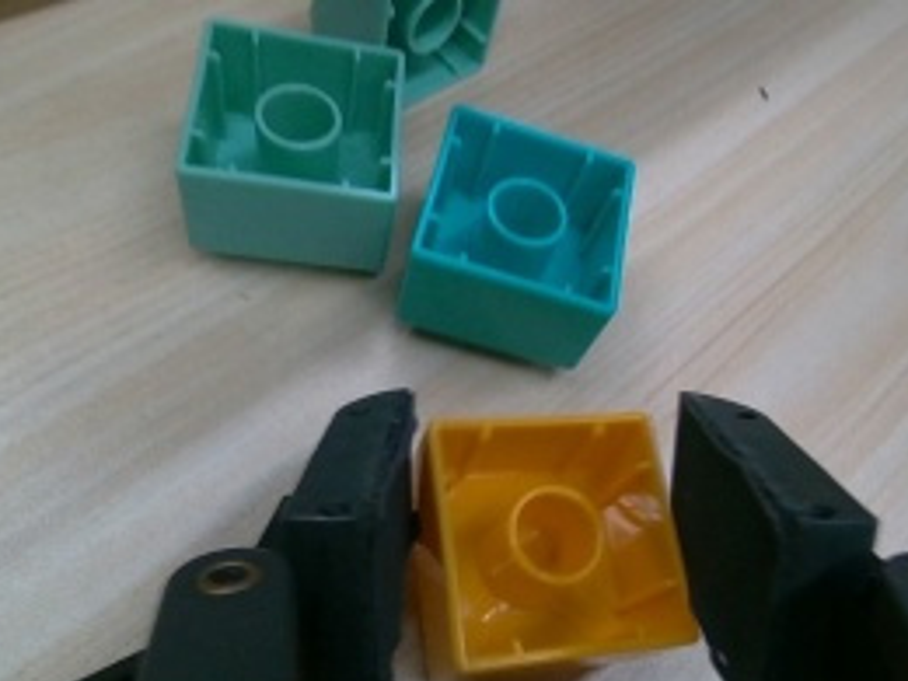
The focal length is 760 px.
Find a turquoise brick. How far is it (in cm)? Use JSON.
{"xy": [511, 288], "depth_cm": 11.1}
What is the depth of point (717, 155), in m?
0.166
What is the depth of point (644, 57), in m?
0.173
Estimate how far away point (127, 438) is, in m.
0.111
